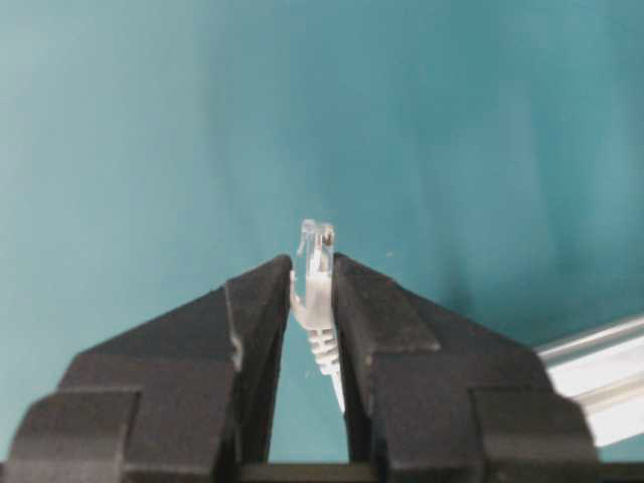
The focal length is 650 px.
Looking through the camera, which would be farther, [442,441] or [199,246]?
[199,246]

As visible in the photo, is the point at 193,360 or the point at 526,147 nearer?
the point at 193,360

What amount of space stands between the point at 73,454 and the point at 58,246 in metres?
0.17

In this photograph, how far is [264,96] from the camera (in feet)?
0.76

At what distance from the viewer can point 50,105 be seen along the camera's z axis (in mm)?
228

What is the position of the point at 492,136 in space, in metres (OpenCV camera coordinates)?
(0.063, -0.041, 0.236)

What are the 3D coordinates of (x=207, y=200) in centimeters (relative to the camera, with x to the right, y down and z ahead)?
(-3.9, -1.8, 23.2)

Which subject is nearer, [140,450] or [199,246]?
[140,450]

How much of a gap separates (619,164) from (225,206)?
14.4 cm

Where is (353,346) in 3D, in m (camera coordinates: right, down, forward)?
(0.006, 0.017, 0.114)

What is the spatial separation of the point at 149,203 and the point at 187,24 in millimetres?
65

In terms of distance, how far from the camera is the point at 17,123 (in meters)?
0.23

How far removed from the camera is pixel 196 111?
0.758ft

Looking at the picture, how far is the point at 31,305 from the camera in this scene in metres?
0.23

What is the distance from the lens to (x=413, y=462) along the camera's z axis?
76 mm

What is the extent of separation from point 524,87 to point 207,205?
12.2cm

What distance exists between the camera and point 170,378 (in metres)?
0.08

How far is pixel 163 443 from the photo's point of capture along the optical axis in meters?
0.08

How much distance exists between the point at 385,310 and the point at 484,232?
0.14 metres

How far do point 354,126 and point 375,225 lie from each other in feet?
0.12

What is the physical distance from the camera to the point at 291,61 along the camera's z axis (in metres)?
0.23
